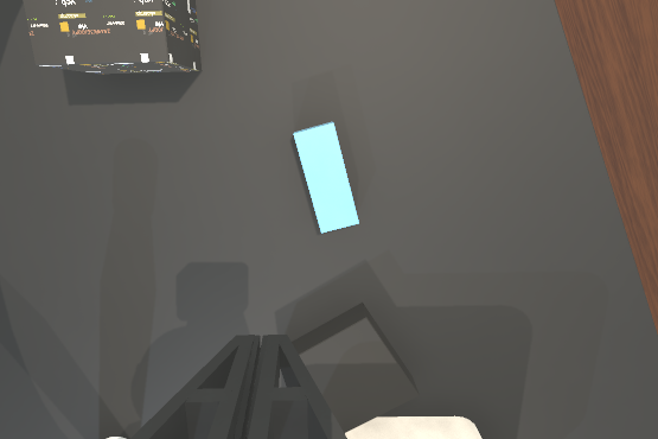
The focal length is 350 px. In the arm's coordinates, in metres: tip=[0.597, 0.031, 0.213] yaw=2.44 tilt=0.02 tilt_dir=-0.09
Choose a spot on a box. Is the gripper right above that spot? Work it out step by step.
Box: at (108, 6)
Where the gripper would land: (296, 160)
Gap right in the image ≈ -0.119 m
Gap up in the image ≈ 0.116 m
Image right, in the arm's axes = (cos(yaw), sin(yaw)) = (cos(2.44), sin(2.44)) = (-0.764, 0.645)
Image up, in the arm's axes = (-sin(yaw), cos(yaw)) = (-0.645, -0.764)
Move = gap right × image right + gap up × image up = -0.119 × (-0.764, 0.645) + 0.116 × (-0.645, -0.764) = (0.016, -0.165) m
Goal = tip + move = (0.597, 0.031) + (0.016, -0.165) = (0.613, -0.134) m
Length of the move = √(0.016² + (-0.165)²) = 0.166 m
Lined up (within 0.02 m)? 0.166 ≥ 0.02, so no
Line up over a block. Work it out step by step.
Block: at (326, 177)
Where the gripper would land: (296, 160)
Gap right in the image ≈ 0.027 m
Gap up in the image ≈ -0.012 m
Image right, in the arm's axes = (cos(yaw), sin(yaw)) = (cos(2.44), sin(2.44)) = (-0.764, 0.645)
Image up, in the arm's axes = (-sin(yaw), cos(yaw)) = (-0.645, -0.764)
Move = gap right × image right + gap up × image up = 0.027 × (-0.764, 0.645) + (-0.012) × (-0.645, -0.764) = (-0.013, 0.027) m
Goal = tip + move = (0.597, 0.031) + (-0.013, 0.027) = (0.584, 0.058) m
Length of the move = √((-0.013)² + 0.027²) = 0.030 m
Lined up before the move (within 0.02 m)? 0.030 ≥ 0.02, so no
